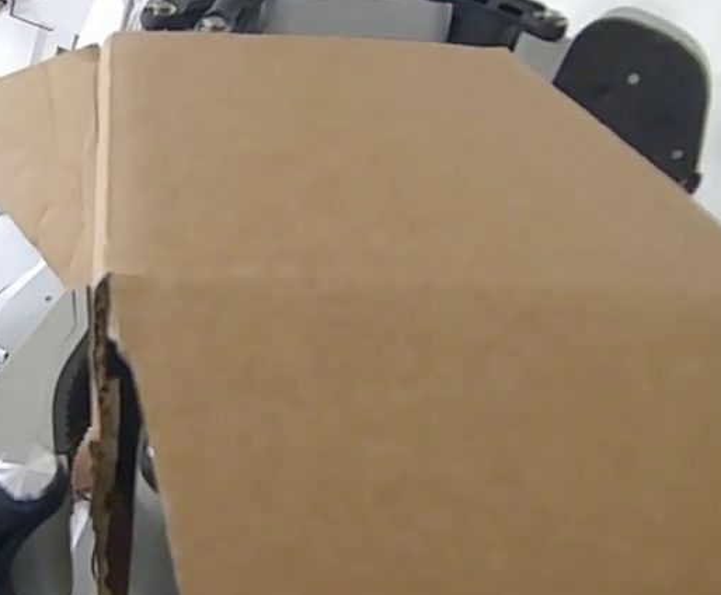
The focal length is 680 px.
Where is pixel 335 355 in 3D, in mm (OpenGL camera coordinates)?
(-2, -5, -70)

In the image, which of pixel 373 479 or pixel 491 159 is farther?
pixel 491 159

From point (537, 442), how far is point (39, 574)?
0.190 feet

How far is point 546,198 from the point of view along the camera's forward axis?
0.098 metres

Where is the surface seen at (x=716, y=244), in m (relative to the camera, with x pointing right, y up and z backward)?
(0.042, 0.007, -0.095)

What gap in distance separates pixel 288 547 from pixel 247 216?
1.53 inches

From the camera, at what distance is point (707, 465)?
7.5 cm

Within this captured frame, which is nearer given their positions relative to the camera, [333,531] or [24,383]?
[333,531]

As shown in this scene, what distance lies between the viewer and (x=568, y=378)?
7.6 centimetres

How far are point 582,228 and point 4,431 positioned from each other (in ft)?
0.261

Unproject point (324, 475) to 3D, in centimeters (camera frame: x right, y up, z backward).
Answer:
(-0.3, -1.6, -6.3)

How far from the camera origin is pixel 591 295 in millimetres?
83

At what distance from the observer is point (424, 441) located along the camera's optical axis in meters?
0.068

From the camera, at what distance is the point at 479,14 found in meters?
0.195

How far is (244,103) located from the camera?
107 millimetres

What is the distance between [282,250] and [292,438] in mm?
23

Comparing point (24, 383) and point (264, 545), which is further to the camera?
point (24, 383)

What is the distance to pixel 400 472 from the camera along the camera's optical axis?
0.215 ft

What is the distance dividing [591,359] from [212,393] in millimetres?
39

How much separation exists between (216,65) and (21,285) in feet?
1.196

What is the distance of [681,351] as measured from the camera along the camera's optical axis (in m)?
0.082
